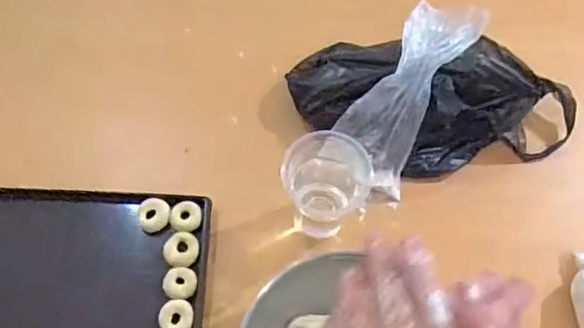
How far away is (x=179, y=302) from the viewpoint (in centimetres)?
63.5

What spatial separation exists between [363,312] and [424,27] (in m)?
0.439

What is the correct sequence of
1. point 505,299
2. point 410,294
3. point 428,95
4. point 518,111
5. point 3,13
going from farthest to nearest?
point 3,13 → point 518,111 → point 428,95 → point 505,299 → point 410,294

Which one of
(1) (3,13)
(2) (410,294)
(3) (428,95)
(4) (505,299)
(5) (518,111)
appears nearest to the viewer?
(2) (410,294)

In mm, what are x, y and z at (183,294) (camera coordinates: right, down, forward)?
(-119, 144, 637)

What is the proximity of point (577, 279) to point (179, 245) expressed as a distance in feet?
1.455

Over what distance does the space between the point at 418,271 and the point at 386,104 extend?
0.388 metres

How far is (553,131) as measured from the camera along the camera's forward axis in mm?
730

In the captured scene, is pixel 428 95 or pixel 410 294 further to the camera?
pixel 428 95

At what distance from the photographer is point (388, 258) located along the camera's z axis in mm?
281

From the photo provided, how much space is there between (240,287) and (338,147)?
202 mm

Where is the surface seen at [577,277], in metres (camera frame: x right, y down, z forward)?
(0.312, 0.124, 0.635)

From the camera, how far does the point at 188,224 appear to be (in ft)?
2.203

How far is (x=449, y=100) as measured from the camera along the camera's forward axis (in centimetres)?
64.9

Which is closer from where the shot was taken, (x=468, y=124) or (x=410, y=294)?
(x=410, y=294)

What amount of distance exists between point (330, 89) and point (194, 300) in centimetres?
29.7

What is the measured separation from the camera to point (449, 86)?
641 mm

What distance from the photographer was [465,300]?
28.0 cm

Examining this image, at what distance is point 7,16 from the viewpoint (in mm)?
814

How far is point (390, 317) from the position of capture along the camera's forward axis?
268 millimetres

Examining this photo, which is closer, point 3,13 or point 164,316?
point 164,316

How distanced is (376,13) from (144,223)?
47.3 centimetres

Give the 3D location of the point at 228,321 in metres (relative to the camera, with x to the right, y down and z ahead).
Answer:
(-0.071, 0.175, 0.645)
